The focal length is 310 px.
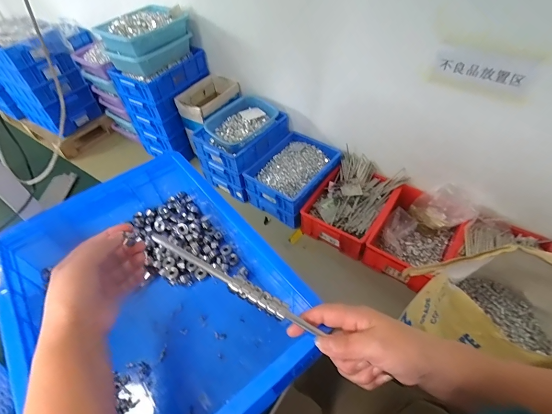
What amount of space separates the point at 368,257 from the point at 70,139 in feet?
6.349

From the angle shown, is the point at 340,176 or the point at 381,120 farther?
the point at 340,176

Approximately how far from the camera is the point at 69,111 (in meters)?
1.925

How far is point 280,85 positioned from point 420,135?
75.0cm

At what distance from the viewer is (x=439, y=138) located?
52.13 inches

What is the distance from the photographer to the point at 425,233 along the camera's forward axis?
1423 mm

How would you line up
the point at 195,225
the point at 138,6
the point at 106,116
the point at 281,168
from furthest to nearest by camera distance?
the point at 106,116 → the point at 138,6 → the point at 281,168 → the point at 195,225

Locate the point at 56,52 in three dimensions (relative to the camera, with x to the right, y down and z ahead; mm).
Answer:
(-1168, -822, 1666)

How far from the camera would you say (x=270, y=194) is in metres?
1.463

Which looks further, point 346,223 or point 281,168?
point 281,168

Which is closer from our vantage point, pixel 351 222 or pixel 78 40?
pixel 351 222

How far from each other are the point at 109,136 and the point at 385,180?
182.8 centimetres

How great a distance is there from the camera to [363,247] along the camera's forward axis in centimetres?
130.2

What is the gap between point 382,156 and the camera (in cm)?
156.2

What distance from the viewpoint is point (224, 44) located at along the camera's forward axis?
1.690 metres

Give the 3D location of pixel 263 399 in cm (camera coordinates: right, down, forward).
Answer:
(-1.3, 19.9, 32.4)

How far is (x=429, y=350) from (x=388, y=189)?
1.279 m

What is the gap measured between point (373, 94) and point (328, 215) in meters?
0.550

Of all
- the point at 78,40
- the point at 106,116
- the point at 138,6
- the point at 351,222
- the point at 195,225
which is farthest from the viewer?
the point at 78,40

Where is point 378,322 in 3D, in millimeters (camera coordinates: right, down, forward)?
(102, 115, 313)

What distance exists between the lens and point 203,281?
49.7 cm

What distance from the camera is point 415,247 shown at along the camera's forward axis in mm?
1373

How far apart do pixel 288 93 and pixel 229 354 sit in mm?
1470
